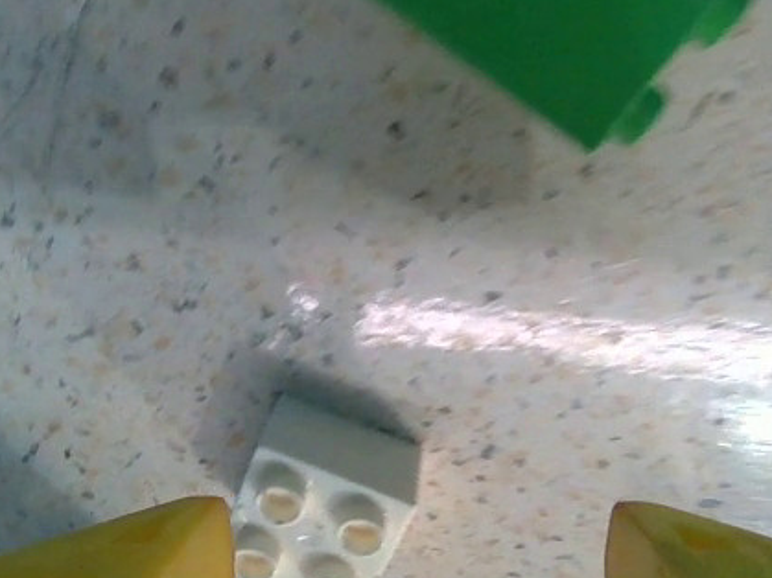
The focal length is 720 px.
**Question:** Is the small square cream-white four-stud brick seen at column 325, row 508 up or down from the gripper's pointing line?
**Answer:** down

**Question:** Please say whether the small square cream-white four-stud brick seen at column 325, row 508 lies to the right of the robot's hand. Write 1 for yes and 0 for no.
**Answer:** 0

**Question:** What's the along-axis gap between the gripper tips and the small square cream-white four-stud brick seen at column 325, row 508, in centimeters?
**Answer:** 3.2 centimeters

